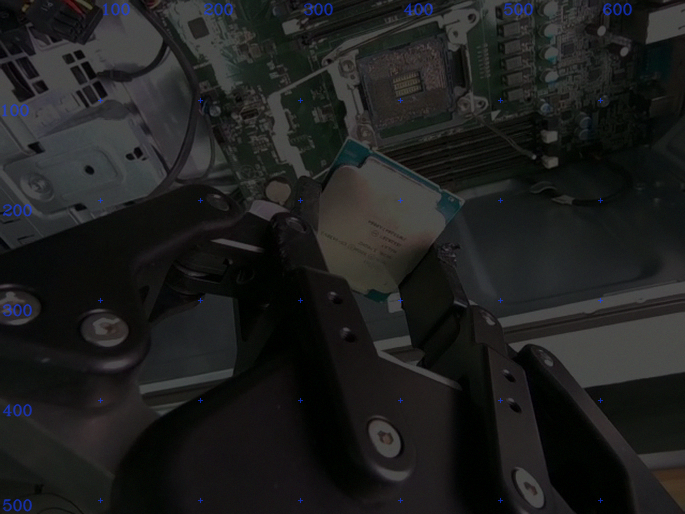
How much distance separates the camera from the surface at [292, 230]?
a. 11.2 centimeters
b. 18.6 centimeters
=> a.
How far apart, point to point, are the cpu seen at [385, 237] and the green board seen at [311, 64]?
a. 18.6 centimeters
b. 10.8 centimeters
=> a.
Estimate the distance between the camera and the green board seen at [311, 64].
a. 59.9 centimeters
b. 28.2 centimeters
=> b.
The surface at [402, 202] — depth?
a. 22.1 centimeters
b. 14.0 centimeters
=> b.
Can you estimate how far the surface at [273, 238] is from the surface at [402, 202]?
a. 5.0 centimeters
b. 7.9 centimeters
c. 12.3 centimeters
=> a.
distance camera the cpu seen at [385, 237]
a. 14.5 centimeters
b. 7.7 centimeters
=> a.
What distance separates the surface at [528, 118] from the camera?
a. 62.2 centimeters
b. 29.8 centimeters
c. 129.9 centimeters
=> b.
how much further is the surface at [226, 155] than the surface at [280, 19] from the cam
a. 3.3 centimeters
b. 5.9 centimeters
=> b.
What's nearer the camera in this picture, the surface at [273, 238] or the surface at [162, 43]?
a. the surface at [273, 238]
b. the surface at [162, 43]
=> a.
